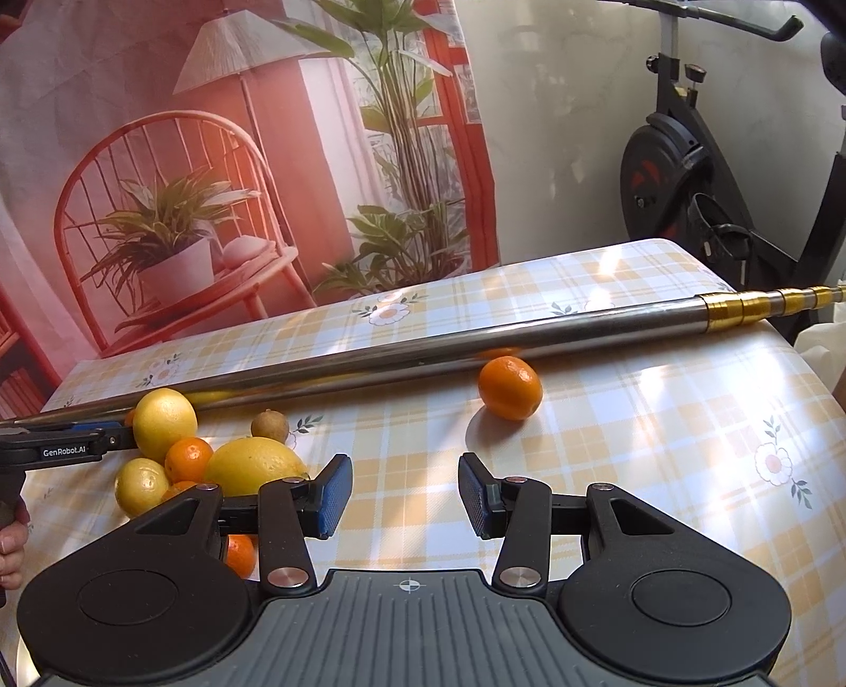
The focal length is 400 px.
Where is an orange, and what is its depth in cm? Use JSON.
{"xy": [509, 384], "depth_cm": 22.3}
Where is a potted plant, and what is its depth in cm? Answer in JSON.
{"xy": [165, 239], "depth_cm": 55.7}
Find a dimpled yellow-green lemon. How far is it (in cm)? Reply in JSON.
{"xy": [245, 463], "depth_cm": 19.2}
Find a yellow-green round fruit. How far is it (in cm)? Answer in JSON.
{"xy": [142, 483], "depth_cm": 21.4}
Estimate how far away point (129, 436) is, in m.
0.254
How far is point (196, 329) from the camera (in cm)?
66.0
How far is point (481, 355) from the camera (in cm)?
26.3
